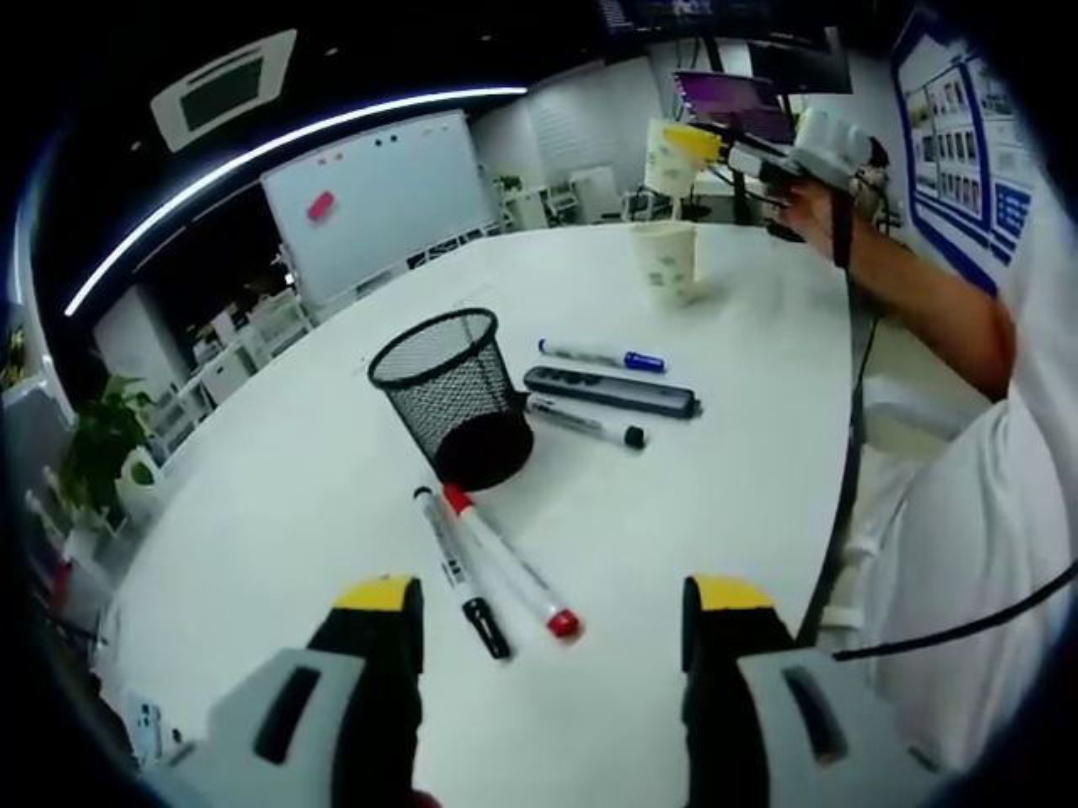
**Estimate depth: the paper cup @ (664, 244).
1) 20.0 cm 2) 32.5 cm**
2

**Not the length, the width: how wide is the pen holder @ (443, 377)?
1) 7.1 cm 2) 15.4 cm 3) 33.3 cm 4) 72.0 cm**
1

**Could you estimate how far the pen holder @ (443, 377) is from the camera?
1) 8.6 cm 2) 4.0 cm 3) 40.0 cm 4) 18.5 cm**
4

